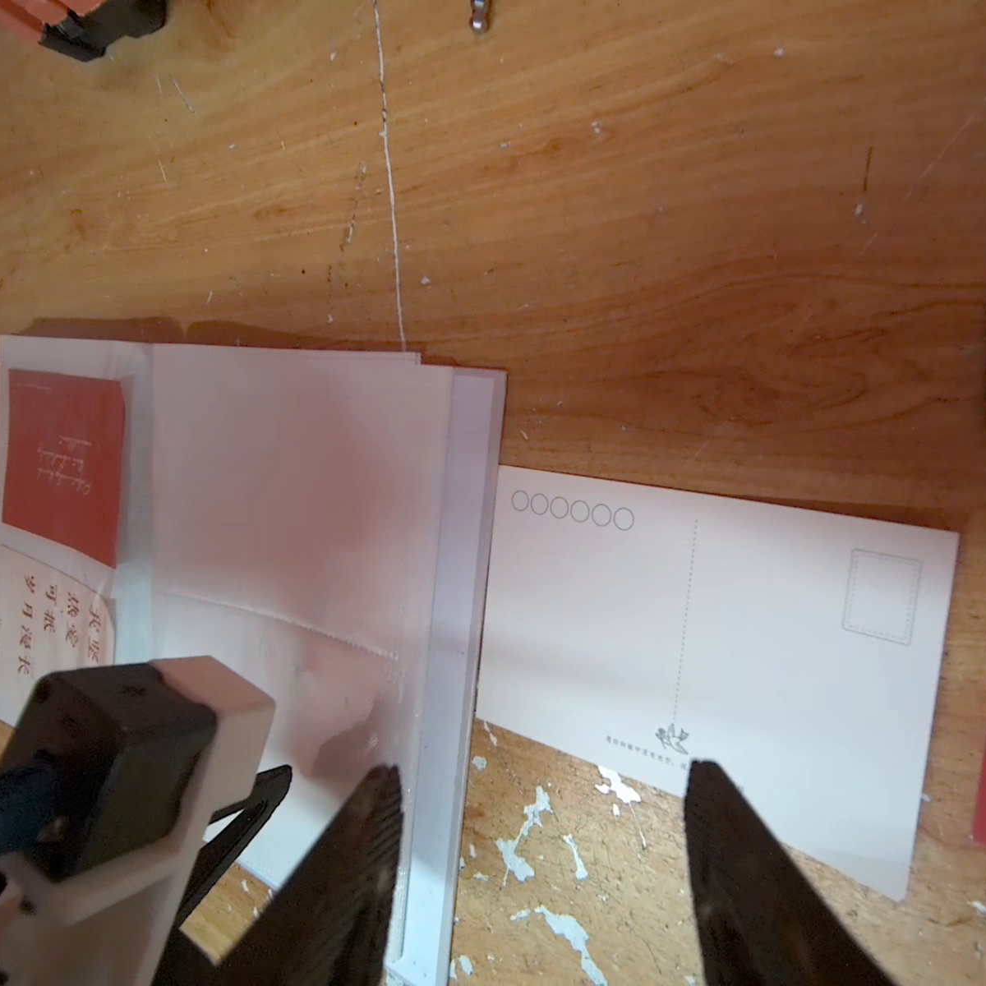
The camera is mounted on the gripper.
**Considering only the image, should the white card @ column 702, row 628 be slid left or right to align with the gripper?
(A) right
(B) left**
(B) left

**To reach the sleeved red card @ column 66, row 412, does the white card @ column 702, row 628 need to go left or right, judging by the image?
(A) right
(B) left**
(B) left

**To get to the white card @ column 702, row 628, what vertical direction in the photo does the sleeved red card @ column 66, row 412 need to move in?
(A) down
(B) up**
(A) down

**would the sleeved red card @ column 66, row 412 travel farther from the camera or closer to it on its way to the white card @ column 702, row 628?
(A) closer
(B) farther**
(A) closer

